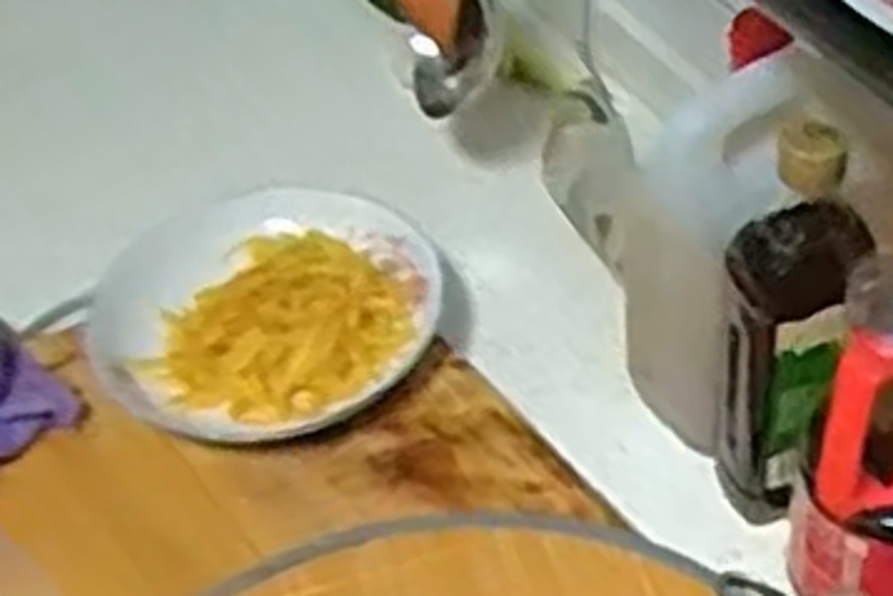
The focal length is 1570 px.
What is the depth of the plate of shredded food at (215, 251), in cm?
91.5
